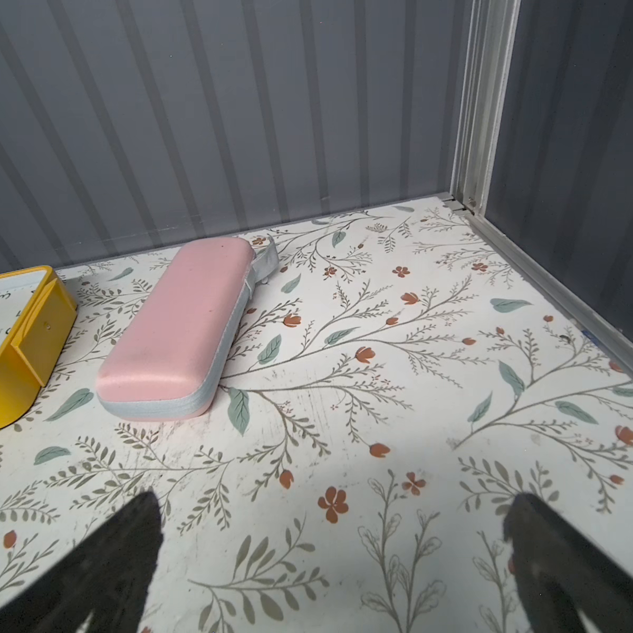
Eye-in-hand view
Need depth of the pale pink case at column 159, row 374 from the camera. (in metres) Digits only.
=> 0.223
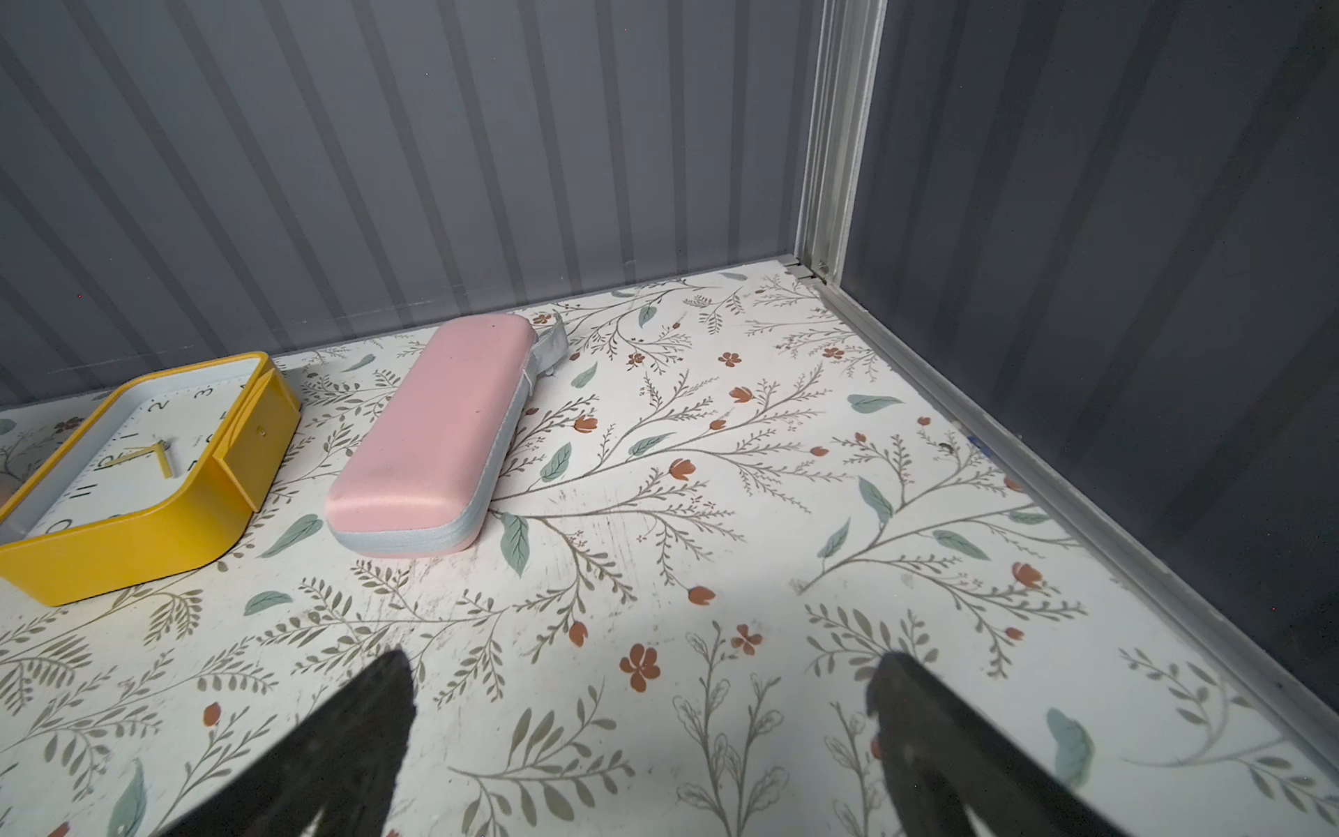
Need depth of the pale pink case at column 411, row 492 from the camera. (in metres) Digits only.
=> 0.224
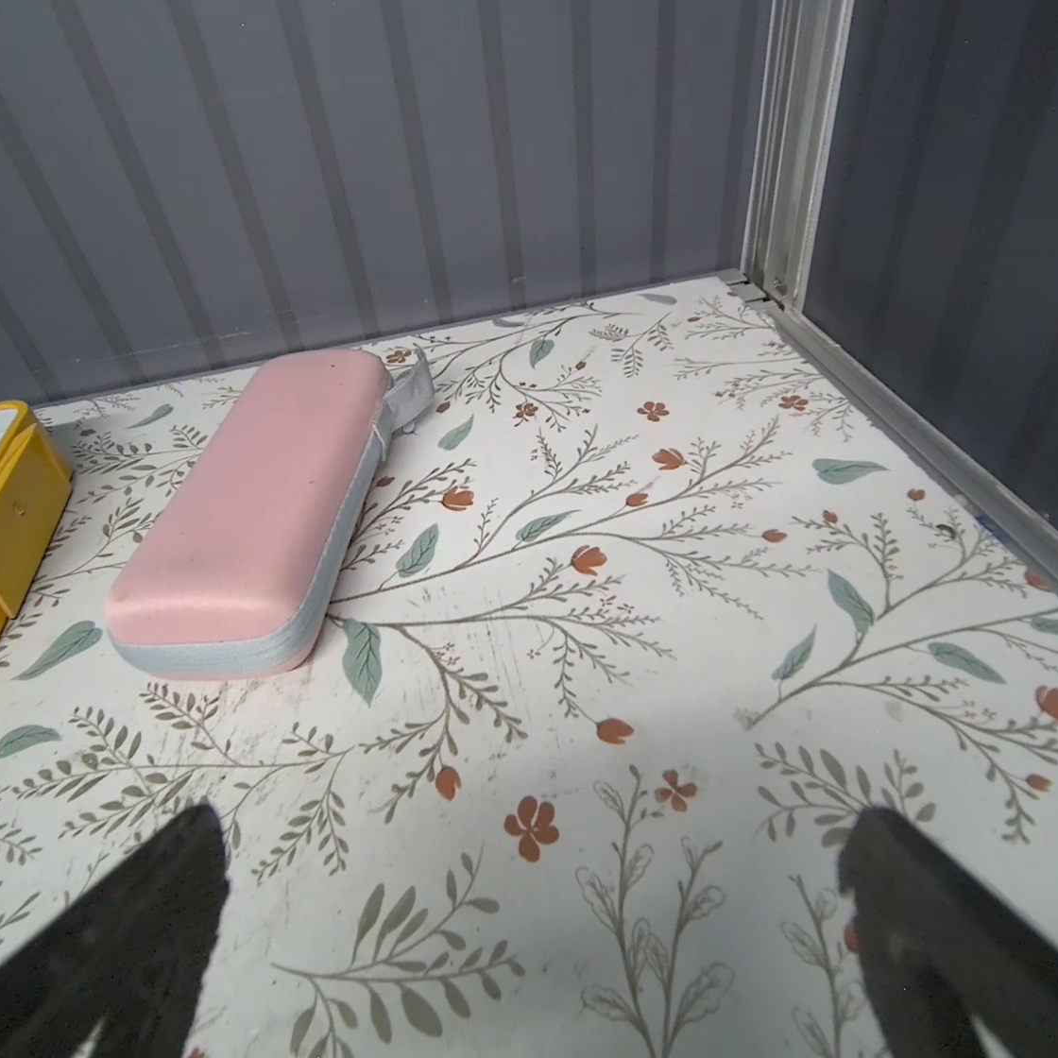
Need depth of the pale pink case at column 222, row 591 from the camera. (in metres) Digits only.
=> 0.224
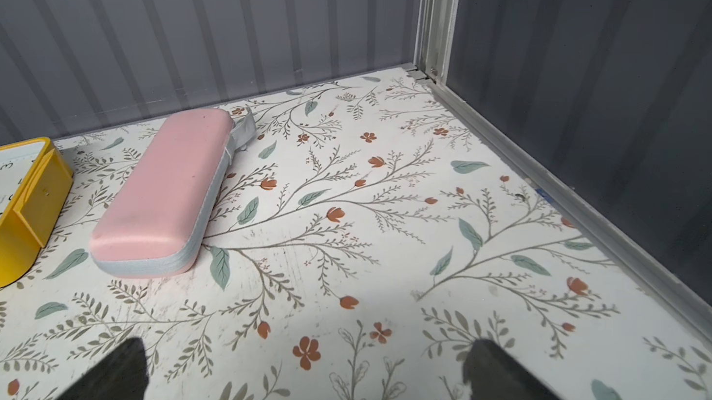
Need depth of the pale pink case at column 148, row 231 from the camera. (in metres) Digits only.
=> 0.228
